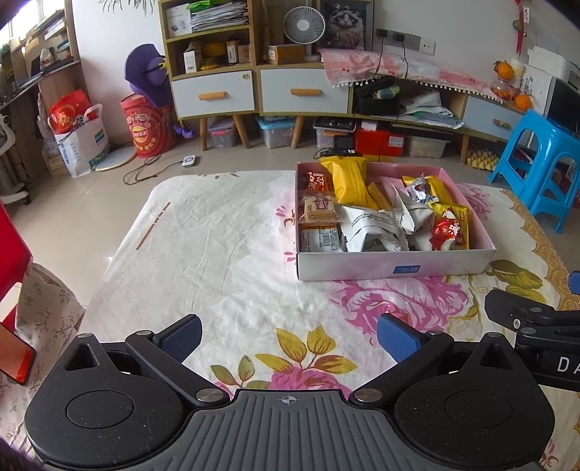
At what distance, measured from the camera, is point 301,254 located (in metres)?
0.278

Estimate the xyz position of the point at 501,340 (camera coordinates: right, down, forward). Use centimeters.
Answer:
(8.0, 3.4, 7.6)

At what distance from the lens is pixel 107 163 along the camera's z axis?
1.252 meters

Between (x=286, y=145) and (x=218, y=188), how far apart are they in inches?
34.85

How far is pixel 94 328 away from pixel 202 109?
1065 millimetres

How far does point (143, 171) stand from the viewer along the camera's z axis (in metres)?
1.152

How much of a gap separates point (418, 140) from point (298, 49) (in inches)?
26.78

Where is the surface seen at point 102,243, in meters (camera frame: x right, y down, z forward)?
(-0.716, -0.028, 0.853)

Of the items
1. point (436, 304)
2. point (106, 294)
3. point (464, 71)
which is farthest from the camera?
point (464, 71)

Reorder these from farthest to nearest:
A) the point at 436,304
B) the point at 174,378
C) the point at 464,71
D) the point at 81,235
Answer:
the point at 464,71, the point at 81,235, the point at 436,304, the point at 174,378

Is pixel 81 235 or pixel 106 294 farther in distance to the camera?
pixel 81 235

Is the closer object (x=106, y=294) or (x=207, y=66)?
(x=106, y=294)

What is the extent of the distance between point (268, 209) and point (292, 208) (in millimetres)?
36

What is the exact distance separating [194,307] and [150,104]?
4.046ft

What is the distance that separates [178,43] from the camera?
848 millimetres

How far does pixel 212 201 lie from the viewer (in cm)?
41.8

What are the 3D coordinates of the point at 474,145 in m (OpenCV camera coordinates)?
(0.997, -0.572, 1.135)

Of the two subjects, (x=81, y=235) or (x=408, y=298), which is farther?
(x=81, y=235)

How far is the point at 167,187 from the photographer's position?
0.457 m

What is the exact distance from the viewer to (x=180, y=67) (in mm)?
933

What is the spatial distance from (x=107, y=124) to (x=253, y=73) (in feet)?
3.516

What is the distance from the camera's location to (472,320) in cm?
25.7

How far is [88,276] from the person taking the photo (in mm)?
756
